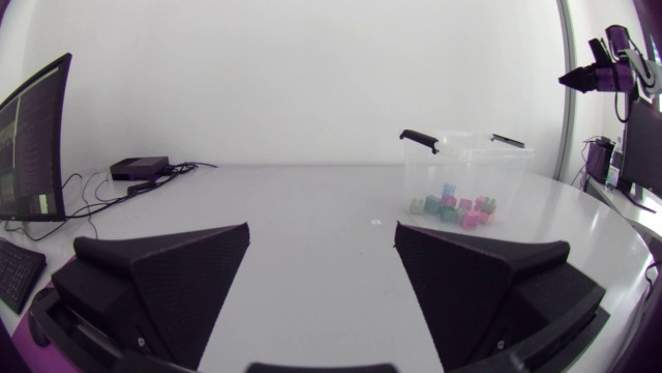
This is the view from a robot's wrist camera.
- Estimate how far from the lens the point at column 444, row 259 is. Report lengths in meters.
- The point at column 444, row 259 lies at roughly 0.067m from the camera.
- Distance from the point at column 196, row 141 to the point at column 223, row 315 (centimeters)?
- The distance from the point at column 223, row 315 to the point at column 196, row 141 is 69.3cm.
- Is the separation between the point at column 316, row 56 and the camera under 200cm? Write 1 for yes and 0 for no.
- 1
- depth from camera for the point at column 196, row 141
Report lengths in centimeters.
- The point at column 196, row 141 sits 76.9cm from the camera.
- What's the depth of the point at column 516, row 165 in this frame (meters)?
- Along the camera's viewing axis, the point at column 516, row 165 is 0.347m out.
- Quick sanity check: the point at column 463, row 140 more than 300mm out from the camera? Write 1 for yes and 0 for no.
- 1
